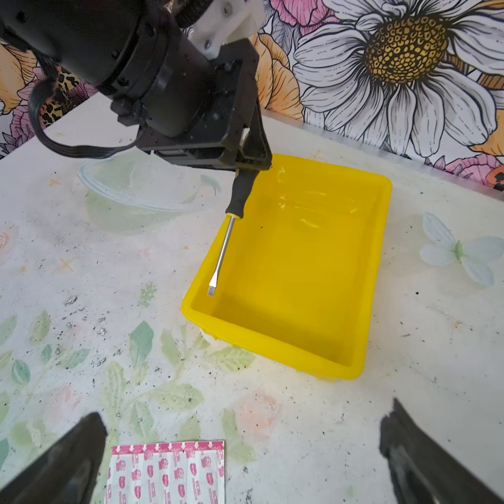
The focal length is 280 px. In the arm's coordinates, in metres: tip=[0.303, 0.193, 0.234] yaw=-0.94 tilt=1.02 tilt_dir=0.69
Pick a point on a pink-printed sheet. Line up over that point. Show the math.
Pink-printed sheet: pixel (165, 473)
Going straight down, the gripper lands at: (260, 442)
Offset right in the image ≈ -0.095 m
Offset up in the image ≈ -0.025 m
Image right, in the arm's axes = (cos(yaw), sin(yaw)) = (cos(-0.94), sin(-0.94)) = (0.590, -0.808)
Image up, in the arm's axes = (-sin(yaw), cos(yaw)) = (0.808, 0.590)
Move = offset right × image right + offset up × image up = -0.095 × (0.590, -0.808) + (-0.025) × (0.808, 0.590) = (-0.076, 0.062) m
Target = tip + move = (0.303, 0.193) + (-0.076, 0.062) = (0.227, 0.255) m
Distance to move = √((-0.076)² + 0.062²) = 0.098 m
Already lined up (within 0.02 m)? 0.098 ≥ 0.02, so no
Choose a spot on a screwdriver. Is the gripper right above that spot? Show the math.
Screwdriver: pixel (247, 187)
Going straight down, the gripper lands at: (260, 442)
Offset right in the image ≈ -0.001 m
Offset up in the image ≈ 0.193 m
Image right, in the arm's axes = (cos(yaw), sin(yaw)) = (cos(-0.94), sin(-0.94)) = (0.590, -0.808)
Image up, in the arm's axes = (-sin(yaw), cos(yaw)) = (0.808, 0.590)
Move = offset right × image right + offset up × image up = -0.001 × (0.590, -0.808) + 0.193 × (0.808, 0.590) = (0.155, 0.115) m
Target = tip + move = (0.303, 0.193) + (0.155, 0.115) = (0.458, 0.308) m
Distance to move = √(0.155² + 0.115²) = 0.193 m
Lined up (within 0.02 m)? 0.193 ≥ 0.02, so no
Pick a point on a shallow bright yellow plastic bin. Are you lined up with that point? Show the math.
Shallow bright yellow plastic bin: pixel (289, 307)
Going straight down, the gripper lands at: (260, 442)
Offset right in the image ≈ 0.040 m
Offset up in the image ≈ 0.134 m
Image right, in the arm's axes = (cos(yaw), sin(yaw)) = (cos(-0.94), sin(-0.94)) = (0.590, -0.808)
Image up, in the arm's axes = (-sin(yaw), cos(yaw)) = (0.808, 0.590)
Move = offset right × image right + offset up × image up = 0.040 × (0.590, -0.808) + 0.134 × (0.808, 0.590) = (0.132, 0.047) m
Target = tip + move = (0.303, 0.193) + (0.132, 0.047) = (0.435, 0.240) m
Distance to move = √(0.132² + 0.047²) = 0.140 m
Lined up (within 0.02 m)? 0.140 ≥ 0.02, so no
